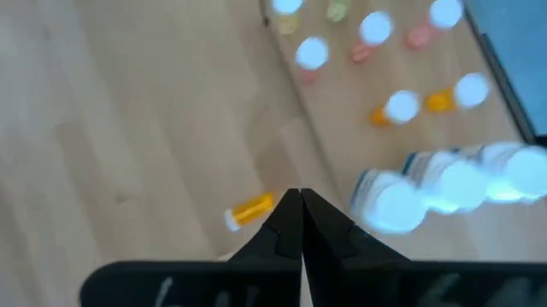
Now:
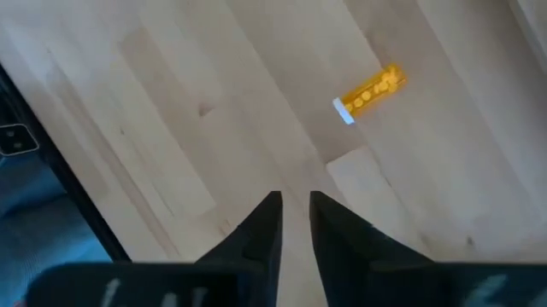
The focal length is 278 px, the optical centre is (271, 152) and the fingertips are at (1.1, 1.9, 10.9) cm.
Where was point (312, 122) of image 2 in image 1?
[207, 224]
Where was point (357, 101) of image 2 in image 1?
[242, 214]
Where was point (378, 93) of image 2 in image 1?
[256, 211]
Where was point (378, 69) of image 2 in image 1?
[260, 192]
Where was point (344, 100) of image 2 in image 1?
[234, 211]
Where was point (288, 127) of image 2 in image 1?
[187, 225]
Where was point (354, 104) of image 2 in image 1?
[240, 216]
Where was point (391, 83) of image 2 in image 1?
[266, 206]
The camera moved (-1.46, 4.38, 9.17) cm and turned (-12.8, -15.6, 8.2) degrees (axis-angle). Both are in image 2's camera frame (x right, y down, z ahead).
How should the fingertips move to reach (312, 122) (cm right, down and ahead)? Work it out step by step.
In image 1: (207, 224)
Lens distortion: small
Without the rotation = (207, 224) rotated by (12.8, 15.6, -8.2) degrees = (291, 162)
Shift in y = 162 − 122 = 40 px
Pixels from centre = 162 − 152 = 10 px
Depth = (focal length × move down − pixels from centre × move ahead) / shift = (278 × 4.38 − 10 × 9.17) / 40 = (1217.64 − 91.7) / 40 = 1125.94 / 40 = 28.1 cm
Right of the camera = (x − centre x) × depth / focal length = (312 − 271) × 28.1 / 278 = 4.1 cm
Down from the camera = (y − centre y) × depth / focal length = (122 − 152) × 28.1 / 278 = -3.0 cm
From the fingertips = (right, down, depth) − fingertips = (4.1, -3.0, 28.1) − (1.1, 1.9, 10.9) = (3.0, -4.9, 17.2) cm
Between the fingers? no
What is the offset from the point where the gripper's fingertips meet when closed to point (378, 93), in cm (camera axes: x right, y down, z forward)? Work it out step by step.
In image 1: (256, 211)
Lens distortion: small
Without the rotation = (256, 211) rotated by (12.8, 15.6, -8.2) degrees = (336, 145)
Shift in y = 145 − 93 = 52 px
Pixels from centre = 145 − 152 = -7 px
Depth = (focal length × move down − pixels from centre × move ahead) / shift = (278 × 4.38 − (-7) × 9.17) / 52 = (1217.64 − (-64.19)) / 52 = 1281.83 / 52 = 24.7 cm
Right of the camera = (x − centre x) × depth / focal length = (378 − 271) × 24.7 / 278 = 9.5 cm
Down from the camera = (y − centre y) × depth / focal length = (93 − 152) × 24.7 / 278 = -5.2 cm
From the fingertips = (right, down, depth) − fingertips = (9.5, -5.2, 24.7) − (1.1, 1.9, 10.9) = (8.4, -7.1, 13.8) cm
Between the fingers? no
